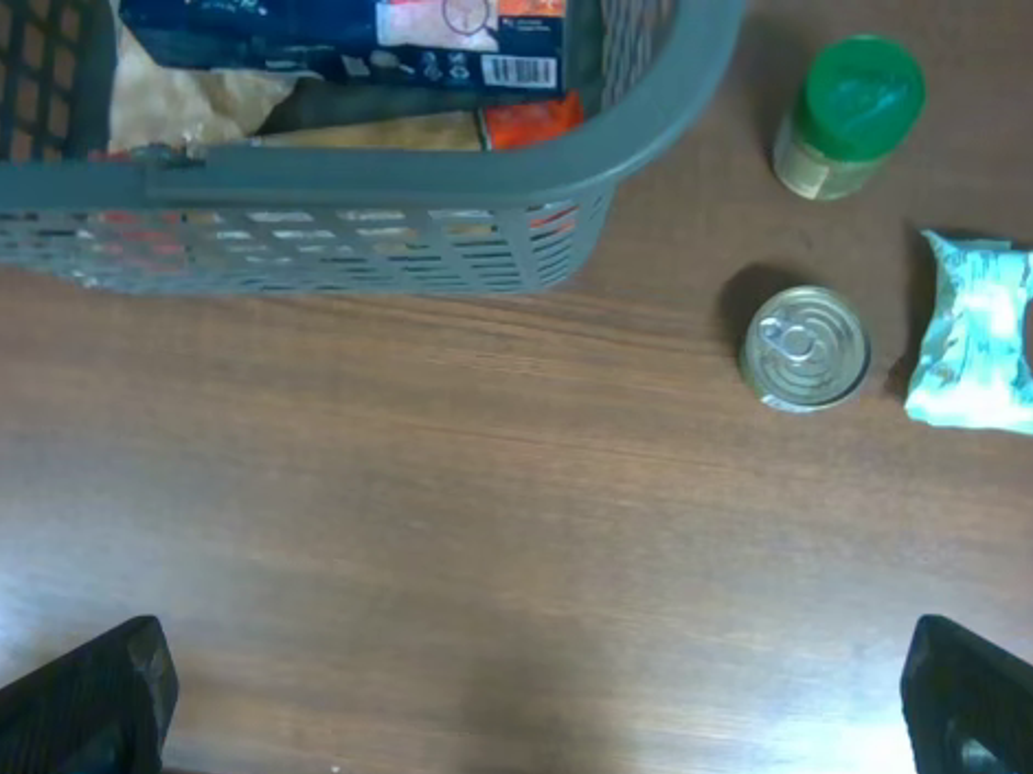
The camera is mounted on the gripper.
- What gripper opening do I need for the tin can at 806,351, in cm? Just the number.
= 7.7
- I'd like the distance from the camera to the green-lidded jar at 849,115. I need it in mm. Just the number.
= 399
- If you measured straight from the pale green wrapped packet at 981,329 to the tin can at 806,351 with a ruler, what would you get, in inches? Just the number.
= 4.2
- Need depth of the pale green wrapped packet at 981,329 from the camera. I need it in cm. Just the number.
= 43.1
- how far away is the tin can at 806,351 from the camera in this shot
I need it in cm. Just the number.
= 43.8
